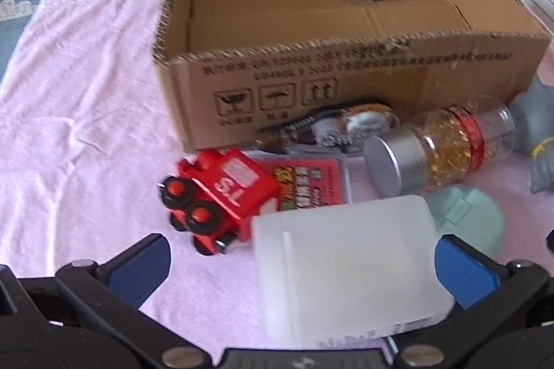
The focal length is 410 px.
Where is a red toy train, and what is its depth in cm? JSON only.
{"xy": [215, 194], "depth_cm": 19.3}
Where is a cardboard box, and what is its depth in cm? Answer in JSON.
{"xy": [284, 25], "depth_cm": 31.7}
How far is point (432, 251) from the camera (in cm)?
16.5
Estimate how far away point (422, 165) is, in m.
0.21
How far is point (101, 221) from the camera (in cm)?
22.0
